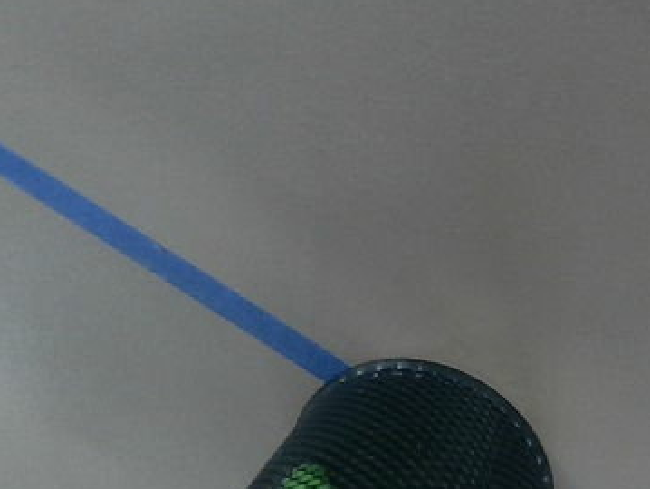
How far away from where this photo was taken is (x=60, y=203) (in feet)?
0.88

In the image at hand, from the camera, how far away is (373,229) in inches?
9.22

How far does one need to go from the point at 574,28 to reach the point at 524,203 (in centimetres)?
4.5

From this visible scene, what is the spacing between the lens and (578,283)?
0.715 feet

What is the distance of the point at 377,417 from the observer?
21.3cm

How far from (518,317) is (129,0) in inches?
5.52

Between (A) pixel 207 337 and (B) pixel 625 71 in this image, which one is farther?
(A) pixel 207 337

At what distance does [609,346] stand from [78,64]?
17.2 centimetres

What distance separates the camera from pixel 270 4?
0.23 m

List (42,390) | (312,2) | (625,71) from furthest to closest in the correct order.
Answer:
1. (42,390)
2. (312,2)
3. (625,71)

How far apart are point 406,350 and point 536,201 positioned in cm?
5.8

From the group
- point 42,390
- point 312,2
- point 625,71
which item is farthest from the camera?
point 42,390

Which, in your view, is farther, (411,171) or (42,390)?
(42,390)

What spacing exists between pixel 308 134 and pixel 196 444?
0.372 feet

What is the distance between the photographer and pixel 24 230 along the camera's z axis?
277 millimetres

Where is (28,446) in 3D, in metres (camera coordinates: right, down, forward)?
(-0.107, 0.073, 0.305)

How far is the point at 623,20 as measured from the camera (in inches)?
7.76

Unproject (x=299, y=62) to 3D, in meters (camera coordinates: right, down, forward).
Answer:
(-0.007, -0.049, 0.228)

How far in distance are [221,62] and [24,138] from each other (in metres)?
0.07

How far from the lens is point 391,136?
0.739 feet

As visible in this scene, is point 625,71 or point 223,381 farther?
point 223,381

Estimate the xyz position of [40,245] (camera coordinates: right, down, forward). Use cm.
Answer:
(-9.2, 0.0, 27.7)

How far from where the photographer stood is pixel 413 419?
0.21m
